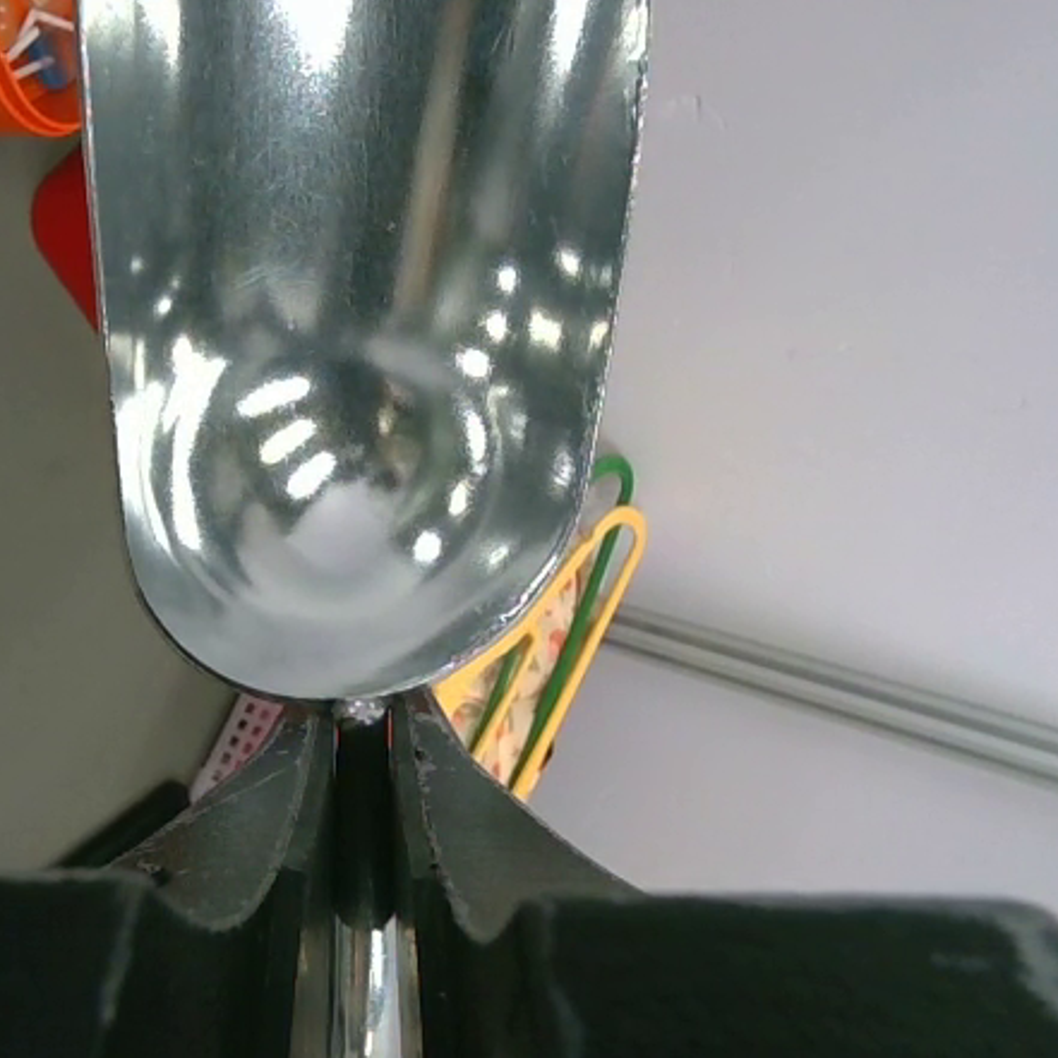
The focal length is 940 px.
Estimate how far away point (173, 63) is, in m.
0.096
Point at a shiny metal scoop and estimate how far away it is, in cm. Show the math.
Location: (363, 185)
Edge pixels: (106, 340), (608, 340)
Size in pixels = 608 - 106 = 502 px
True size ≈ 5.8 cm
Distance = focal length * true size / size in pixels = 940 * 5.8 / 502 = 10.9 cm
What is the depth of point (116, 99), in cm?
9.6
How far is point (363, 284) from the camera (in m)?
0.112
